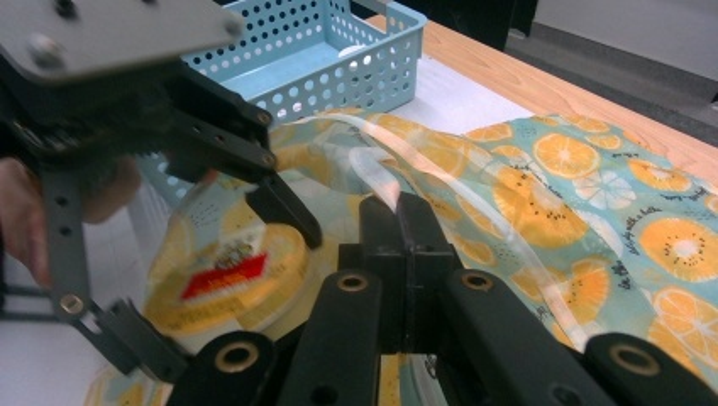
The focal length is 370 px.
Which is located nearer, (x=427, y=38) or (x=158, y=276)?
(x=158, y=276)

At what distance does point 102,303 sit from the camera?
27.4cm

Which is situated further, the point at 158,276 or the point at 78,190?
the point at 158,276

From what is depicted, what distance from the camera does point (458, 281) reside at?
0.072 m

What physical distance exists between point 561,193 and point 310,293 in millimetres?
232

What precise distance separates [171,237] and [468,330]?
0.168m

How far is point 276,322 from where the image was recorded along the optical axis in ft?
0.450

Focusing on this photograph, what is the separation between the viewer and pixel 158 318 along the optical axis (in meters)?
0.137

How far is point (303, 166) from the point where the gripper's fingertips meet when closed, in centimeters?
8.9

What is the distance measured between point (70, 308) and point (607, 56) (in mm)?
1849

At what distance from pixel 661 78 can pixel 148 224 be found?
172.1cm

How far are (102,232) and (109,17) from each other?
11.50 inches

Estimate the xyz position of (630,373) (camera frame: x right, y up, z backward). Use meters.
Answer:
(0.039, -0.024, -0.052)

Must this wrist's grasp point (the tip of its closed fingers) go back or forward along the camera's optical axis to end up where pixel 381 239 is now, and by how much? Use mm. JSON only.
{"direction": "back", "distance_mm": 25}

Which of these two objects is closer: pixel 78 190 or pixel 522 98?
pixel 78 190

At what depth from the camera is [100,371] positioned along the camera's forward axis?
236 millimetres

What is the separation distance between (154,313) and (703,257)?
0.315 meters

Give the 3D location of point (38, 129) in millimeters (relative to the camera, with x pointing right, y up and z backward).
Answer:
(-104, 24, -119)

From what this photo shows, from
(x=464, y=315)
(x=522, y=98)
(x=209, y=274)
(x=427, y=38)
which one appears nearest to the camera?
(x=464, y=315)

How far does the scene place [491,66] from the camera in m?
0.461

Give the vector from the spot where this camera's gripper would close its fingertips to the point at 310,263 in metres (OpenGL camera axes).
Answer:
(-0.029, -0.019, -0.045)

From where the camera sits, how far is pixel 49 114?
0.118 metres

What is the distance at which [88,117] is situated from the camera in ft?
0.415

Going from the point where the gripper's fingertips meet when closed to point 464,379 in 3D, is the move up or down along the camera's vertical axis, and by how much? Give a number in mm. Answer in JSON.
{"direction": "down", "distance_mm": 26}

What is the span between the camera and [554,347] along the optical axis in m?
0.055

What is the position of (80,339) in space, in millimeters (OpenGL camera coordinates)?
(-195, -96, -257)

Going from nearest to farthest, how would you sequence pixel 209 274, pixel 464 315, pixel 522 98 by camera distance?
pixel 464 315 < pixel 209 274 < pixel 522 98
